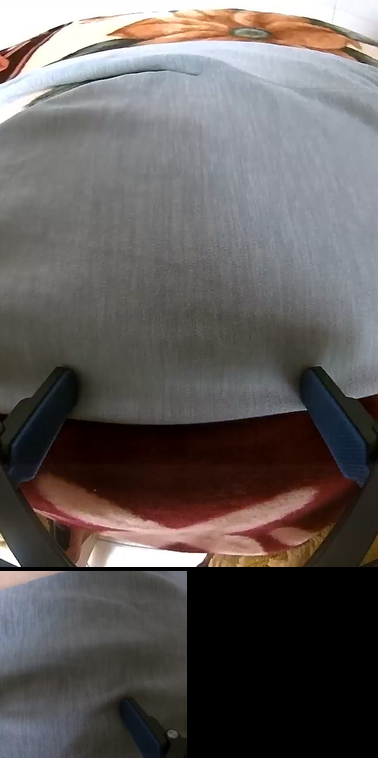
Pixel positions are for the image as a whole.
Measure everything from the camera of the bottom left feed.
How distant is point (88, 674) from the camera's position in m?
0.11

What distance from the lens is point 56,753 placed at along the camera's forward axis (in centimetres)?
9.1

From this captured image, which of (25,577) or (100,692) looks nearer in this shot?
(100,692)

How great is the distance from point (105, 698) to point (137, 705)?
0.02 m

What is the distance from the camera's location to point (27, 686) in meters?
0.10

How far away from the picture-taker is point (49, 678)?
0.337 ft

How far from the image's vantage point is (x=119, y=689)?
11.1 centimetres

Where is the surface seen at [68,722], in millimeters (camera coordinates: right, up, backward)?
(-14, -36, -97)

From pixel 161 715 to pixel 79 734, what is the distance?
6.1cm

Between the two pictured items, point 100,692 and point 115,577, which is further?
point 115,577

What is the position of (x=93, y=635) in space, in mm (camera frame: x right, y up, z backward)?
(0, 21, -119)

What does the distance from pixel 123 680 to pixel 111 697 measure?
0.02m

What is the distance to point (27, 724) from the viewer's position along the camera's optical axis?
0.300 feet

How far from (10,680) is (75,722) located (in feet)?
0.16

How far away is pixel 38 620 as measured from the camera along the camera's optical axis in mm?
115

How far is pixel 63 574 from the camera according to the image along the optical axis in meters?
0.13

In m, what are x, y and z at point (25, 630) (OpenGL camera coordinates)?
(-0.049, 0.024, -0.110)

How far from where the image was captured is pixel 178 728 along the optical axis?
11.0cm

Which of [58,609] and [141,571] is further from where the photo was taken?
[141,571]

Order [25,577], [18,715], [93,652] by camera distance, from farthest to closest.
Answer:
1. [25,577]
2. [93,652]
3. [18,715]

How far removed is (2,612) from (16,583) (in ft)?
0.14

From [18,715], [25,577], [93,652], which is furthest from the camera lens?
[25,577]

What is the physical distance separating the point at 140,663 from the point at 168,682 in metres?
0.03
